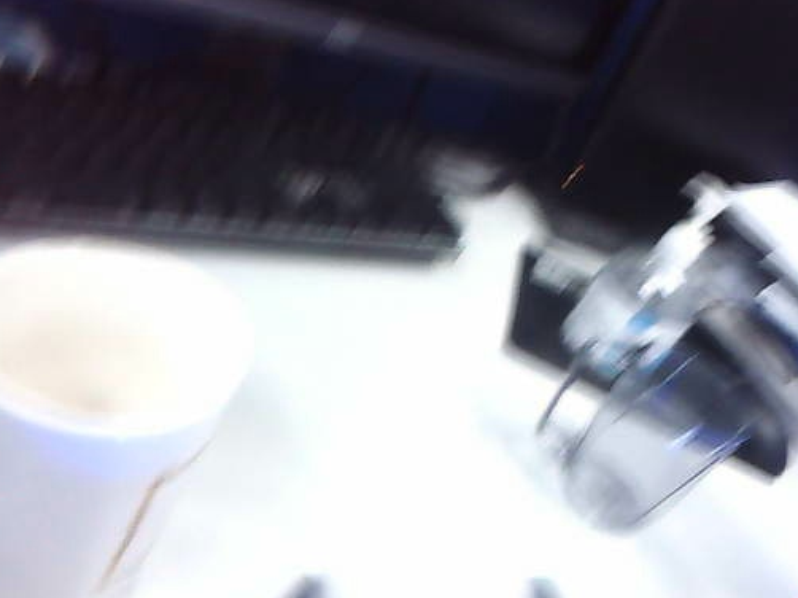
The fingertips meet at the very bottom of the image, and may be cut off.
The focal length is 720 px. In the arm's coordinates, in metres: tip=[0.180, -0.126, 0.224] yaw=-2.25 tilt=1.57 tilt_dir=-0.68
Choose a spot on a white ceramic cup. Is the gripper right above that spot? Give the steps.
White ceramic cup: at (85, 427)
Where the gripper would land: below the picture
Offset right in the picture ≈ -0.076 m
Offset up in the picture ≈ 0.091 m
Picture right, in the arm's axes = (cos(yaw), sin(yaw)) = (cos(-2.25), sin(-2.25)) = (-0.628, -0.778)
Picture up, in the arm's axes = (-sin(yaw), cos(yaw)) = (0.778, -0.628)
Move = offset right * picture right + offset up * picture up = -0.076 * (-0.628, -0.778) + 0.091 * (0.778, -0.628) = (0.119, 0.002) m
New position = tip + move = (0.180, -0.126) + (0.119, 0.002) = (0.299, -0.124) m
Length of the move = sqrt(0.119^2 + 0.002^2) = 0.119 m
Lined up (within 0.02 m)? 0.119 >= 0.02, so no
